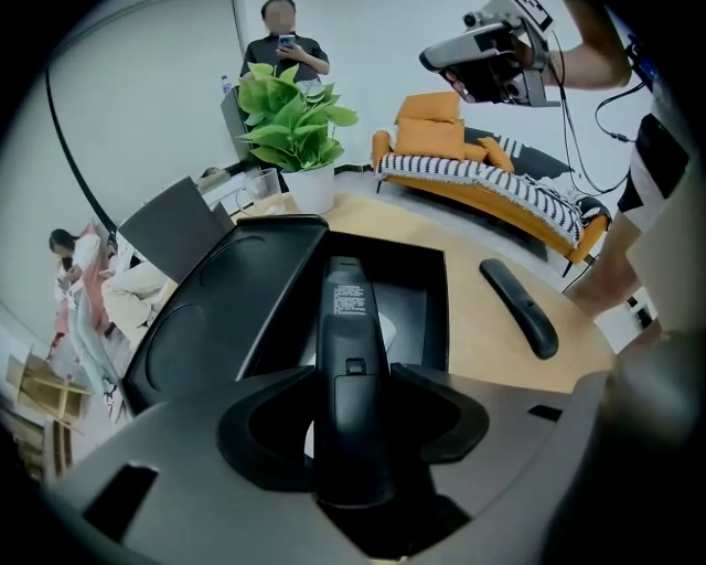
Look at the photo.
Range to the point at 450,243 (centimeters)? About 25.2 centimeters.
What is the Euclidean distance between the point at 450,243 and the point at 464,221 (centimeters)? About 117.9 centimeters.
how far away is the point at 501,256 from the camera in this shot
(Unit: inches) About 8.9 inches.
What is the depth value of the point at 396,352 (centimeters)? About 15.6 centimeters.
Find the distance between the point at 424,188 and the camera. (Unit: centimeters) About 110.2 centimeters.
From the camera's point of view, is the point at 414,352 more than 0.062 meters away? Yes.
